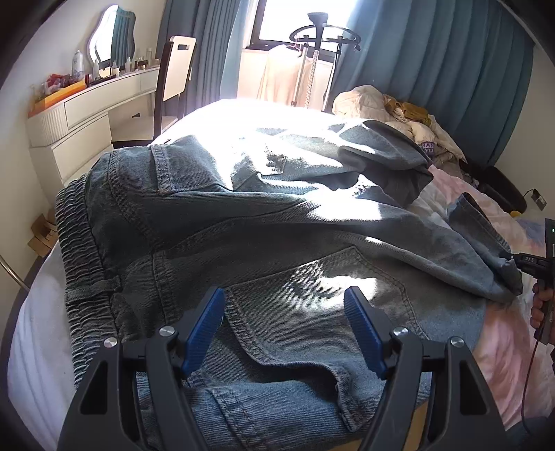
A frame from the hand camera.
Operator: Of the back pocket near (312, 312) and the point at (137, 80), which one is farther from the camera? Write can't see it for anything that's not in the picture.
Robot: the point at (137, 80)
Operator: Locate the clothes stand and estimate the distance from the camera (centimeters). Write can't see it for anything that's not in the picture.
Robot: (315, 52), 84cm
Operator: Estimate how far the chair near (177, 69) lies from the point at (269, 365) in the physical scene. Round it. Write can't see it for anything that's not in the picture.
Robot: 120cm
Operator: Estimate depth: the point at (270, 131). Round it.
Robot: 29cm
